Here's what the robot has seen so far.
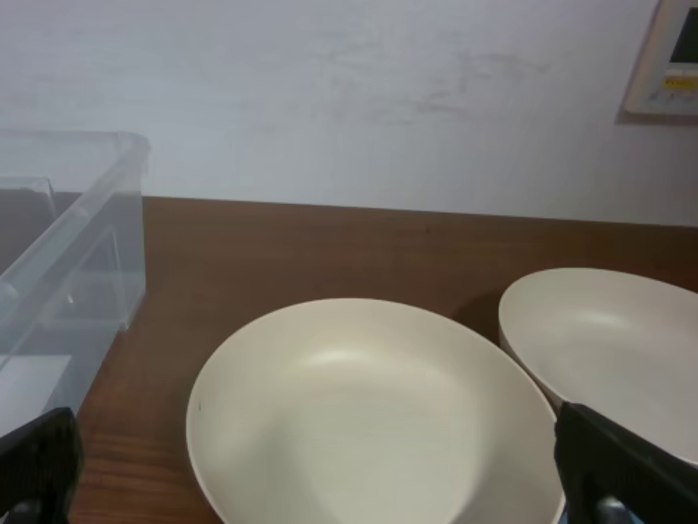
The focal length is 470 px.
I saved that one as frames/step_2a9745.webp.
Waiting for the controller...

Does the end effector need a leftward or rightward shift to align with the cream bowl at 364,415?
right
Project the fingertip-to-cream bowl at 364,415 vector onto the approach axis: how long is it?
about 17.4cm
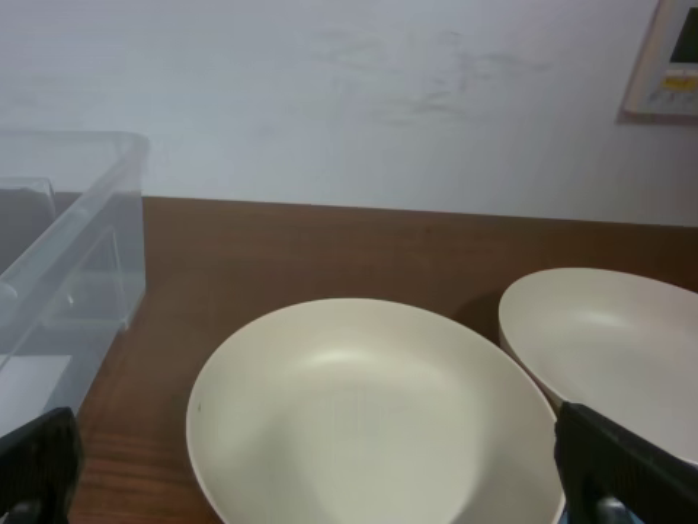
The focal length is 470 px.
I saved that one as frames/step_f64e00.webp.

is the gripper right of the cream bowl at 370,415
nope
